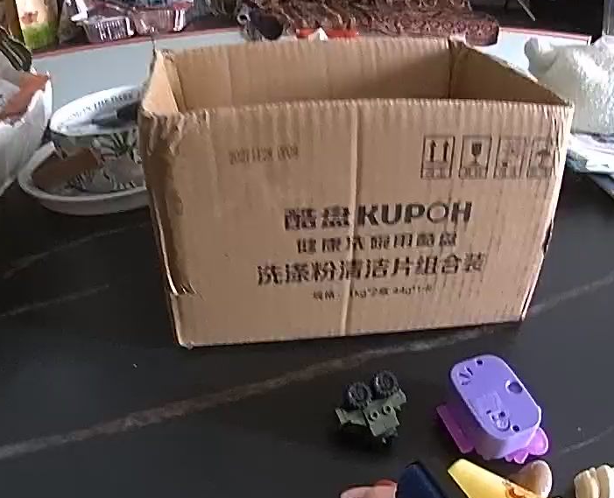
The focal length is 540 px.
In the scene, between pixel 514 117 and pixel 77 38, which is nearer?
pixel 514 117

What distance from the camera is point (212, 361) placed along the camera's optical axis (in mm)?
322

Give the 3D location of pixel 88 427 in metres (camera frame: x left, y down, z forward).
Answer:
(0.121, 0.101, 0.274)

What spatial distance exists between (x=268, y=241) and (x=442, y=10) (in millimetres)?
1501

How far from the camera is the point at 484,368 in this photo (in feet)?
0.933

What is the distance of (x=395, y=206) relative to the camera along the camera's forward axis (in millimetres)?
284

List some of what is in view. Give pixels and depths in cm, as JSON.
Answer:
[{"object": "purple toy", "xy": [494, 409], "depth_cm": 26.1}, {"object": "open cardboard box", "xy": [358, 206], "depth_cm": 28.1}, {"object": "black marble table", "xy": [87, 487], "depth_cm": 24.2}, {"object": "dark green toy car", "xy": [369, 413], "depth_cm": 26.6}, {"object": "bowl", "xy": [87, 154], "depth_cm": 46.1}]

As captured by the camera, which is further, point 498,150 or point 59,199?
point 59,199

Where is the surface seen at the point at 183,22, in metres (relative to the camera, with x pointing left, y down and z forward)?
(0.305, -0.624, 1.359)

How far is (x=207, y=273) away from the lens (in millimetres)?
294

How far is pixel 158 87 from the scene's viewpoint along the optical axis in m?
0.313

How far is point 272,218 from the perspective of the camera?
278 mm

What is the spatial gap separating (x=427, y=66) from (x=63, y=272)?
0.326m

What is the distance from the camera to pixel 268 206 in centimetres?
27.4

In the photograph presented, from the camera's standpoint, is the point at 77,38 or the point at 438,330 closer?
the point at 438,330

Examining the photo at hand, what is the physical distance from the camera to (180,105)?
1.217 ft

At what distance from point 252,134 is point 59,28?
56.11 inches

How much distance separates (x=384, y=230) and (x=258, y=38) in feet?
4.030
